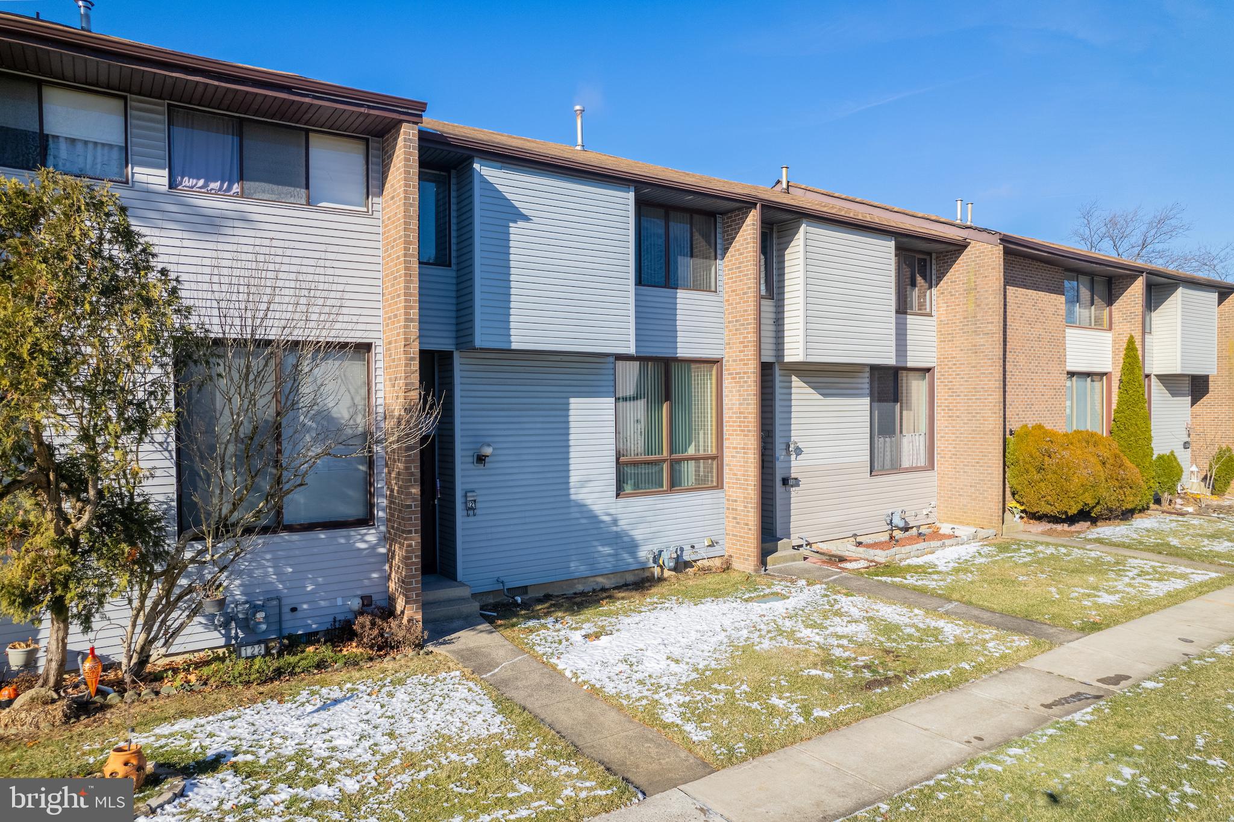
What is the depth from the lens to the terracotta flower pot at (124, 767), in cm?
488.3
